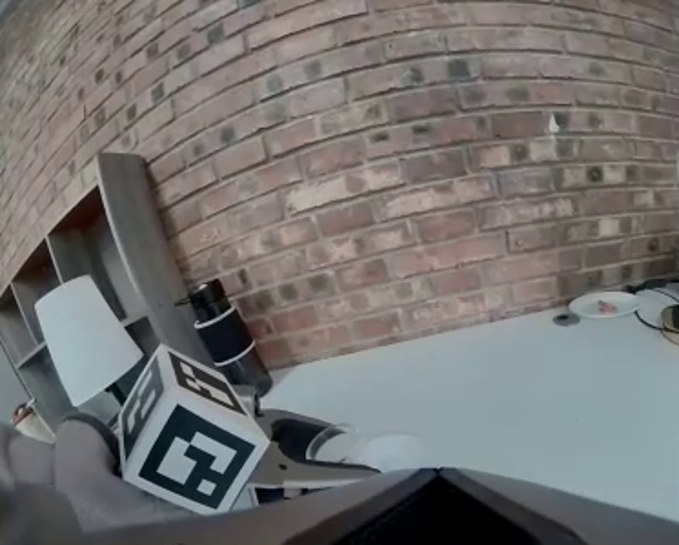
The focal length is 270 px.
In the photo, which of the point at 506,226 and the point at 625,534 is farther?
the point at 506,226

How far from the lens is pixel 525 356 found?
384mm

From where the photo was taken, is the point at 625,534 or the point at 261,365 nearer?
the point at 625,534

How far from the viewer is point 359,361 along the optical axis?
0.58m

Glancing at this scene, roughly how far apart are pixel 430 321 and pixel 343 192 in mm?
318

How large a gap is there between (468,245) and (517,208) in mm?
125

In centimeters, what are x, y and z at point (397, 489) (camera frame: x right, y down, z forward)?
(1.5, 7.3, 7.4)

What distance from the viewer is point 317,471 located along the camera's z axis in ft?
0.59

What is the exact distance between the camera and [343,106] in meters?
0.51

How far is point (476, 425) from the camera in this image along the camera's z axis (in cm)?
29.4

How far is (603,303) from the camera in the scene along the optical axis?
41.6 cm

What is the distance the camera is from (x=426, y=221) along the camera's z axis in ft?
1.72

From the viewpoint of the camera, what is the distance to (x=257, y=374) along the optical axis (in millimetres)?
567

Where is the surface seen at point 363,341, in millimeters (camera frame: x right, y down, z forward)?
(49, 153, 612)

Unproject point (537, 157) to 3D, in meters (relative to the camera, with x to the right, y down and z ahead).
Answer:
(0.359, -0.247, 0.444)

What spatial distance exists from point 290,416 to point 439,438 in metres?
0.20

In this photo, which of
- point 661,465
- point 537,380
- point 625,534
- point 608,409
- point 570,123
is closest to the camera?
point 625,534

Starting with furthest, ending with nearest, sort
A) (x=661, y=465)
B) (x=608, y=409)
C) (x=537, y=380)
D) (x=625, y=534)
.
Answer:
(x=537, y=380) > (x=608, y=409) > (x=661, y=465) > (x=625, y=534)

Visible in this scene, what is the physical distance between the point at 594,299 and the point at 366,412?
1.802 ft

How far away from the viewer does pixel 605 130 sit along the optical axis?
0.39m

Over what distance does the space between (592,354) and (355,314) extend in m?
0.47

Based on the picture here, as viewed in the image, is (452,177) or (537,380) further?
(452,177)

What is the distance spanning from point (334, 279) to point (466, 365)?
0.32 metres
